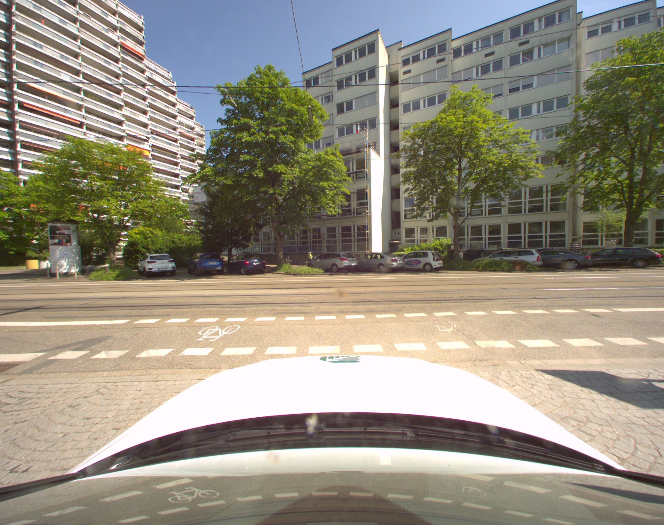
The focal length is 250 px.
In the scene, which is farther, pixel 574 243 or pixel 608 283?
pixel 574 243

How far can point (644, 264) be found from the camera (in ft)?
53.6

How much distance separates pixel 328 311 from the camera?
21.0ft

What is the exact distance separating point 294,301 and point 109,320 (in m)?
4.55

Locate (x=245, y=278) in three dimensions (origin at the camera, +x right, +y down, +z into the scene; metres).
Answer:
(-5.57, 1.07, 15.22)

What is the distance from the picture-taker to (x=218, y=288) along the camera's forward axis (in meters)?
10.8

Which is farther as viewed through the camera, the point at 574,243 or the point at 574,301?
the point at 574,243

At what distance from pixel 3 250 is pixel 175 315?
49.7 m

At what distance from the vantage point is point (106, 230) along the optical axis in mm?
18624

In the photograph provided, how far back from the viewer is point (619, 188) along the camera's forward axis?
840 inches

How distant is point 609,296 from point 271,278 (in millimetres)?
14187

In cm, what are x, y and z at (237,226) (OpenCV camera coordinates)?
(-817, -276, 2038)

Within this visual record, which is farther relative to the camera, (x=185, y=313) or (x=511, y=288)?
(x=511, y=288)

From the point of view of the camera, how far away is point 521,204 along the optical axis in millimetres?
30293

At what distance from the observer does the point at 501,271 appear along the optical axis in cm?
1603

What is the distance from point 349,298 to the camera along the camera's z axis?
306 inches

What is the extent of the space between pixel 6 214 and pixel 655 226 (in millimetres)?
78219

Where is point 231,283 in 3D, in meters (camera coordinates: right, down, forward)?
(-5.29, 1.13, 12.50)

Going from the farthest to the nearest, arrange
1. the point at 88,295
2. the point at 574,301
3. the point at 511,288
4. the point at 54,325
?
the point at 88,295
the point at 511,288
the point at 574,301
the point at 54,325

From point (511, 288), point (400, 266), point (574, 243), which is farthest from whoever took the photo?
point (574, 243)

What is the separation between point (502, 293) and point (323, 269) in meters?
10.6

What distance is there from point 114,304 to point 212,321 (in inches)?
175

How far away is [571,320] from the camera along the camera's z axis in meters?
5.16
